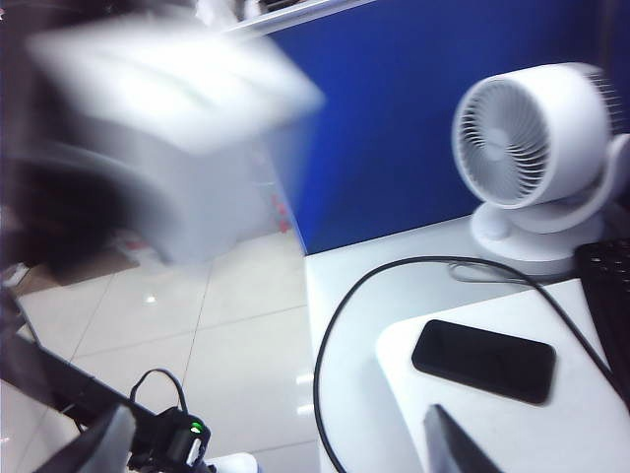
Pixel (517, 141) or pixel (325, 121), farther from camera? Pixel (325, 121).
Pixel (604, 162) or pixel (464, 23), farther from camera? Pixel (464, 23).
Pixel (70, 424) or the phone at pixel (482, 359), farther from camera? The phone at pixel (482, 359).
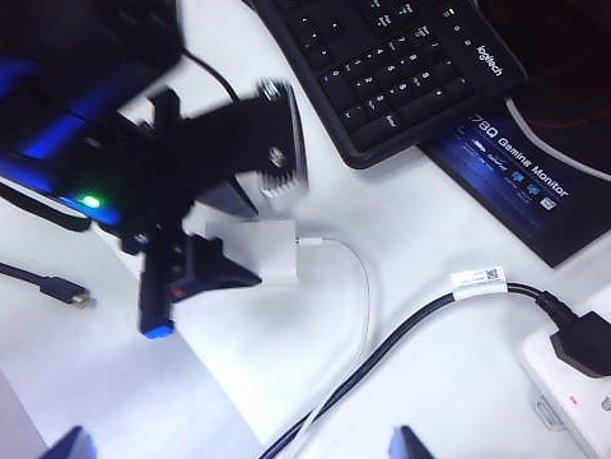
Pixel (610, 296) or pixel (88, 367), farther from camera? Pixel (88, 367).
Pixel (12, 84) or pixel (495, 245), farther from camera? Pixel (495, 245).
